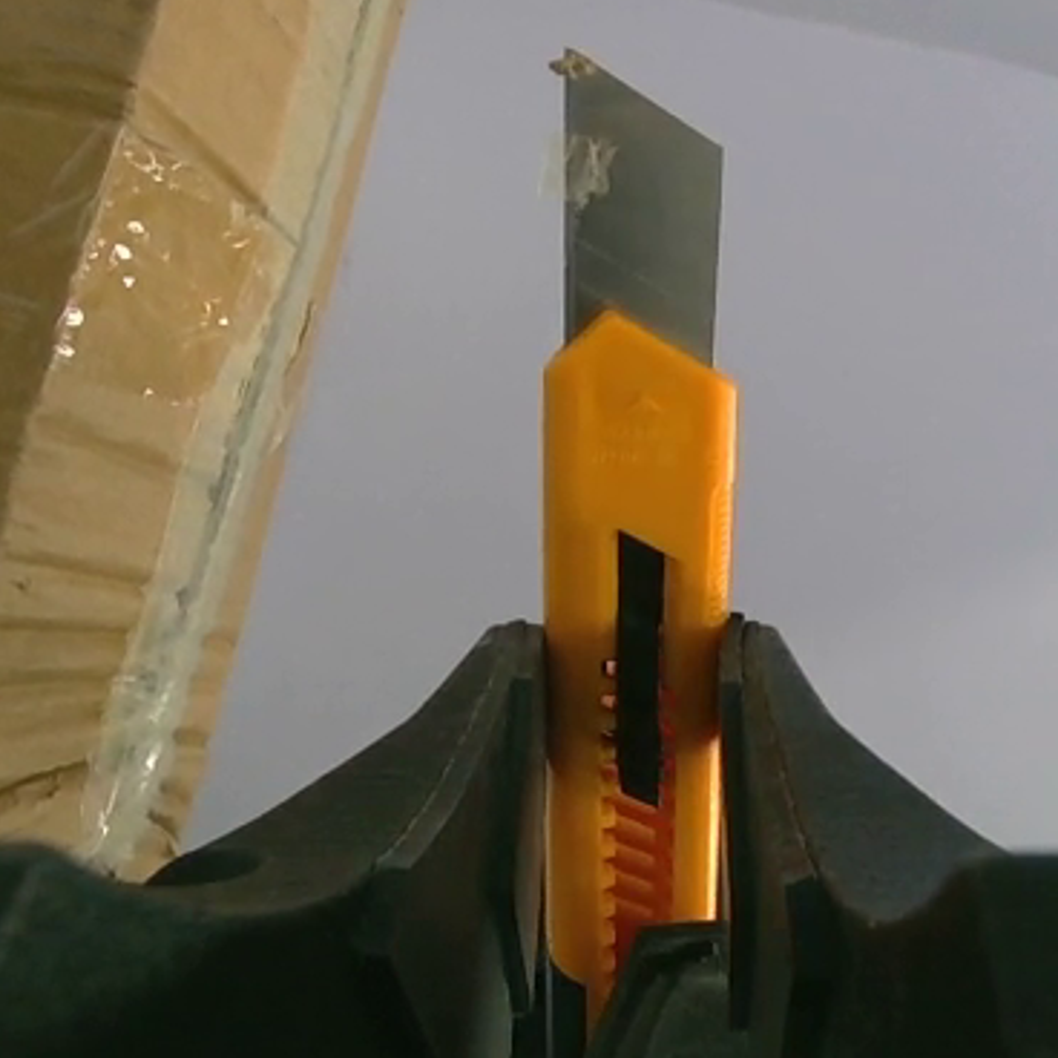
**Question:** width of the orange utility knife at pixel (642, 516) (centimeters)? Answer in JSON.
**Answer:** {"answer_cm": 2.2}

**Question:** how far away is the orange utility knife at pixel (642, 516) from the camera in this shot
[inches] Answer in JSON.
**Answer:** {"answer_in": 5.2}

